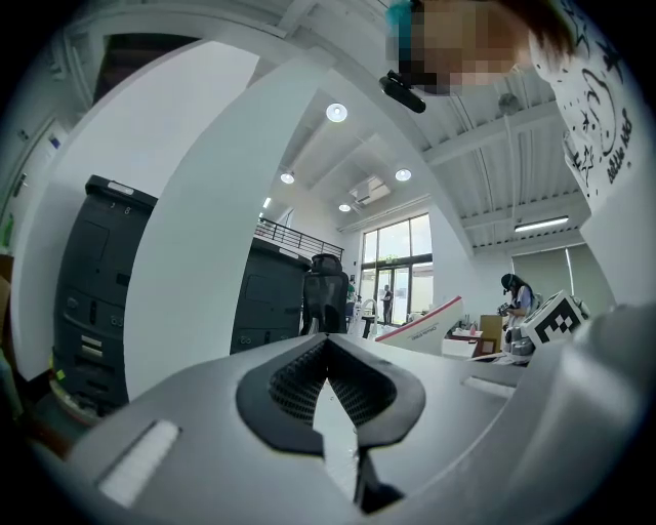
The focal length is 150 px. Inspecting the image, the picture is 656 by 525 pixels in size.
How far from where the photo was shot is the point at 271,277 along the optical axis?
755 millimetres

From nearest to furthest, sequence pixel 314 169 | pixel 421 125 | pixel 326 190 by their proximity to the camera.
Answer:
1. pixel 421 125
2. pixel 314 169
3. pixel 326 190

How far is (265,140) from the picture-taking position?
32.3cm

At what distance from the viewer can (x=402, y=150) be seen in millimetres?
1303

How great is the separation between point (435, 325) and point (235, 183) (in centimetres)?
43.8

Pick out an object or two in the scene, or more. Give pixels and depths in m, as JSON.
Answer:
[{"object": "squeegee", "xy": [424, 331], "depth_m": 0.187}]

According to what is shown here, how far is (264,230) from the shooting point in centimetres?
563.2

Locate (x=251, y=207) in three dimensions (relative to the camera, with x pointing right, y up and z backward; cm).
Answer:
(-15.8, 10.5, -29.5)

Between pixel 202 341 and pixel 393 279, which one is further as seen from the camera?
pixel 393 279

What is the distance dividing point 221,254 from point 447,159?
2.150m

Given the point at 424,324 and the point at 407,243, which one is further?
the point at 407,243

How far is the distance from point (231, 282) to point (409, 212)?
6.242m

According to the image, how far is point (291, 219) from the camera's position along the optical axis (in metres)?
6.183

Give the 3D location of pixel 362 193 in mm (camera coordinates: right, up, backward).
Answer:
(1282, 2363, -5338)

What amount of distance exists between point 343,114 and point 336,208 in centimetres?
472.2

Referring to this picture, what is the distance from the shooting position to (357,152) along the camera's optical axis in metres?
4.339

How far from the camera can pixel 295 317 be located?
86.3cm

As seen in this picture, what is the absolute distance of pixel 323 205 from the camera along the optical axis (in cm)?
713.2
